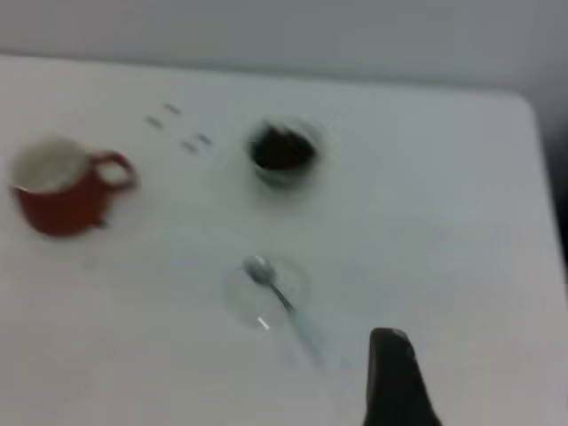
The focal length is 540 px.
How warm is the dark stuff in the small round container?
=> Can't tell from a photo
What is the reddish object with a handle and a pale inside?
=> It is a mug.
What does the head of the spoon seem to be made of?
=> Shiny metal
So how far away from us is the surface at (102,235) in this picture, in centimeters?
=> The surface at (102,235) sits about 61.1 centimeters away.
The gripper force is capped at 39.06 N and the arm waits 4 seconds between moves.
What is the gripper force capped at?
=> 39.06 N
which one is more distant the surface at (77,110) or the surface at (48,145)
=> The surface at (77,110) is the farther one.
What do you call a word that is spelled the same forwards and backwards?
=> A word like that is called a palindrome.
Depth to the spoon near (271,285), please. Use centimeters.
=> Roughly 57.3 centimeters.
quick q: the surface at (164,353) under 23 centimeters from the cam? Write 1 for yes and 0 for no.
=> 0
